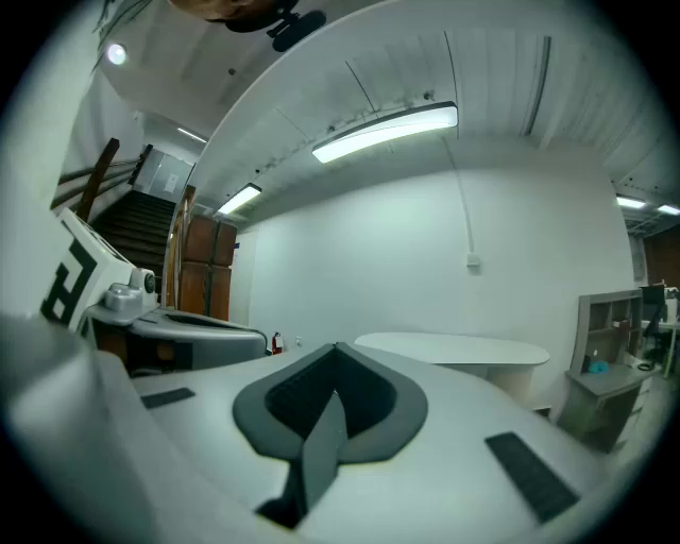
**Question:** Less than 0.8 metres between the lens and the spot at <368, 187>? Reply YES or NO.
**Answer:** NO

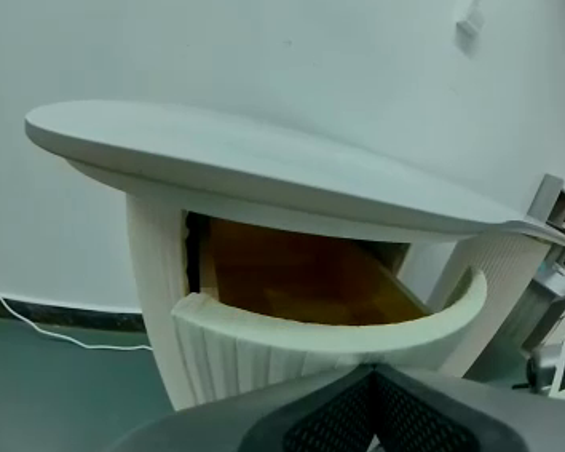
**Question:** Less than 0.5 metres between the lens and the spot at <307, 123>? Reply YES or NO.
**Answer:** NO

